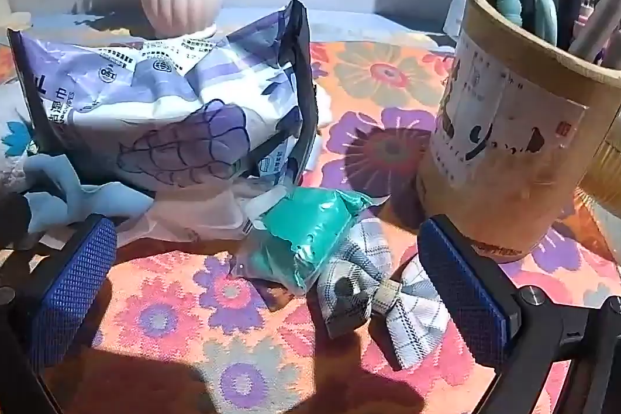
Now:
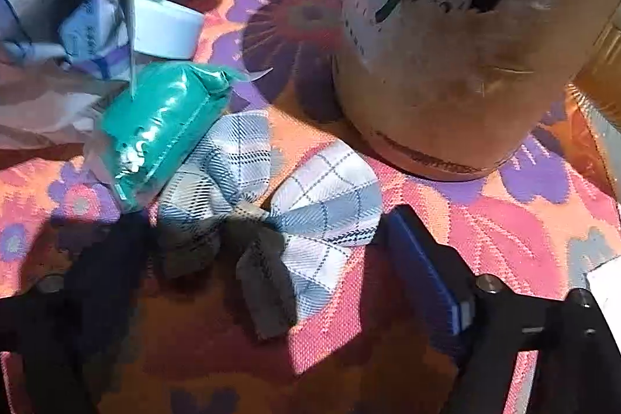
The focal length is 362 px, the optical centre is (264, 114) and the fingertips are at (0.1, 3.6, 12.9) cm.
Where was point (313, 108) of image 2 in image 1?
[406, 219]
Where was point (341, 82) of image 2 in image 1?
[428, 199]
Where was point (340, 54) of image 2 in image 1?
[429, 180]
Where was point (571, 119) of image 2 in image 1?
[578, 213]
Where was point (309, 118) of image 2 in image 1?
[404, 226]
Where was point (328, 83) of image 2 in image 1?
[415, 201]
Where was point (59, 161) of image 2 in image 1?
[201, 254]
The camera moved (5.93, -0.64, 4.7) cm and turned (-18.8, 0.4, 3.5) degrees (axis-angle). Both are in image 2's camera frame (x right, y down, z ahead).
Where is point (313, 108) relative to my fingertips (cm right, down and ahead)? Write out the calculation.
In image 1: (406, 219)
Lens distortion: too large to triangulate
Depth ≈ 14.7 cm
Right of the camera = (x - centre x) * depth / focal length = (313 - 264) * 14.7 / 362 = 2.0 cm
Down from the camera = (y - centre y) * depth / focal length = (108 - 114) * 14.7 / 362 = -0.2 cm
From the fingertips = (right, down, depth) - fingertips = (2.0, -0.2, 14.7) - (0.1, 3.6, 12.9) = (1.9, -3.8, 1.8) cm
Would the fingertips close on that exact spot? no
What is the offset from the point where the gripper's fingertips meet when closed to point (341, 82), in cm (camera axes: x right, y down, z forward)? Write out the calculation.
In image 1: (428, 199)
Lens distortion: too large to triangulate
Depth ≈ 13.8 cm
Right of the camera = (x - centre x) * depth / focal length = (341 - 264) * 13.8 / 362 = 2.9 cm
Down from the camera = (y - centre y) * depth / focal length = (82 - 114) * 13.8 / 362 = -1.2 cm
From the fingertips = (right, down, depth) - fingertips = (2.9, -1.2, 13.8) - (0.1, 3.6, 12.9) = (2.8, -4.8, 0.9) cm
Would the fingertips close on that exact spot? no
